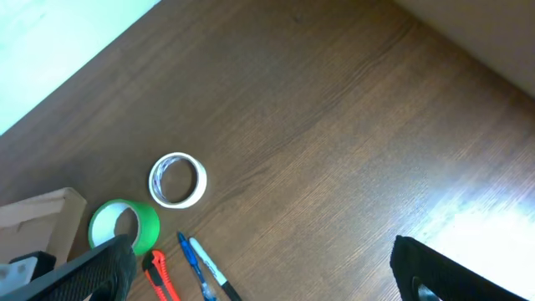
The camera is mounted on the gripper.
**how far forward along the gripper's pointing direction is the orange box cutter relative to the finger tips**
23.8 cm

**lateral offset of the blue pen from the gripper fingers?**
12.2 cm left

**In the wrist cam view, is the orange box cutter up or down from where the gripper points, and by how much?**
26.9 cm down

**Give the horizontal offset in the image from the fingertips to the green tape roll @ column 104, row 217.**
25.7 cm left

